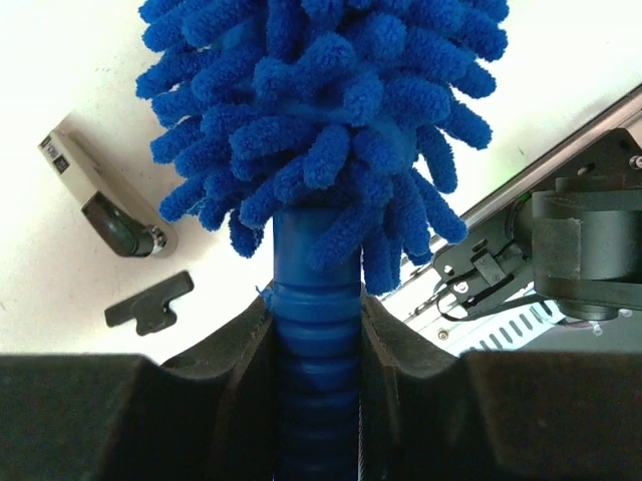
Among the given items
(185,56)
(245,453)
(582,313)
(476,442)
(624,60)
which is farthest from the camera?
(624,60)

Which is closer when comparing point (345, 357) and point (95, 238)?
point (345, 357)

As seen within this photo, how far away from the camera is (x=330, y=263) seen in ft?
0.32

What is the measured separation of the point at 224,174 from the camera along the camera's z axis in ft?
0.33

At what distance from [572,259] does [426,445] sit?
218 millimetres

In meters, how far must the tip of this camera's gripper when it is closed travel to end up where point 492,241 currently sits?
0.26

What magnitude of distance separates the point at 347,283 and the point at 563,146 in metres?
0.33

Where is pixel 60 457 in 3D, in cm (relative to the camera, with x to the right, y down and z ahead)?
(-2.0, 1.6, 2.9)

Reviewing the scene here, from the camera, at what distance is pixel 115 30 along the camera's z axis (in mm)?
372

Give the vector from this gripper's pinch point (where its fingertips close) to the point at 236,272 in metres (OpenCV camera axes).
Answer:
(-0.082, 0.014, 0.240)

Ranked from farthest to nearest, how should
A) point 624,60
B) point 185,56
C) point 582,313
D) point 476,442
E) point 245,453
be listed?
point 624,60
point 582,313
point 185,56
point 245,453
point 476,442

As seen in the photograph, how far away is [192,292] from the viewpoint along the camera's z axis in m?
0.40

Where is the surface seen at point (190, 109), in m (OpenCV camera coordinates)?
(-0.033, -0.033, 0.098)

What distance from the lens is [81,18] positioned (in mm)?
374

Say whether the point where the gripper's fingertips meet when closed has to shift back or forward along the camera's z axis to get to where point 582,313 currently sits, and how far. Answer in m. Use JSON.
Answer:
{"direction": "forward", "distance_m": 0.089}

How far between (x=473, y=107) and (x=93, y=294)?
0.42 meters

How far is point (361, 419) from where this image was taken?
0.11 m

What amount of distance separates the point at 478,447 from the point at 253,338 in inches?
2.32

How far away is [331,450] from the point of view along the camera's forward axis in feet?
0.34

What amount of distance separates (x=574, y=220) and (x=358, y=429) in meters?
0.19

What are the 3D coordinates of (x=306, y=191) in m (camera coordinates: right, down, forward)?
(-0.004, -0.012, 0.095)

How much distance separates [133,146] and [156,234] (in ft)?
0.30

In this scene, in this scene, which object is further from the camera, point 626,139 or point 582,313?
point 626,139

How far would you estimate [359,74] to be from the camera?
0.289 feet

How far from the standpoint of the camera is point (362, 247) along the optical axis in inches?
4.20

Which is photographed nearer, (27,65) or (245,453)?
(245,453)

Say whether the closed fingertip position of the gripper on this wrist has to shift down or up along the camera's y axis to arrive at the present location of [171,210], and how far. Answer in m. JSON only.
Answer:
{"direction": "up", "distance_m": 0.026}
